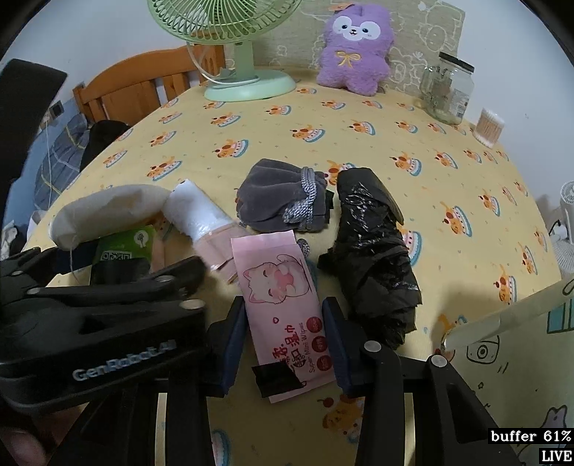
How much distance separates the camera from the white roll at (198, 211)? around 5.8 inches
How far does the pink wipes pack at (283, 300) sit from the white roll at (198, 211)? around 3.3 inches
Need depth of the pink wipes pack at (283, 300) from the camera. around 4.3 inches
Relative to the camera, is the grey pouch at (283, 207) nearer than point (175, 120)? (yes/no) yes
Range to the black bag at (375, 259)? around 4.4 inches
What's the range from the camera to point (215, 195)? around 7.1 inches
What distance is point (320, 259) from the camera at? around 5.5 inches
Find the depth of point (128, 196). around 4.6 inches
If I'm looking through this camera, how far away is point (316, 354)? around 4.0 inches
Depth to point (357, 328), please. around 3.5 inches
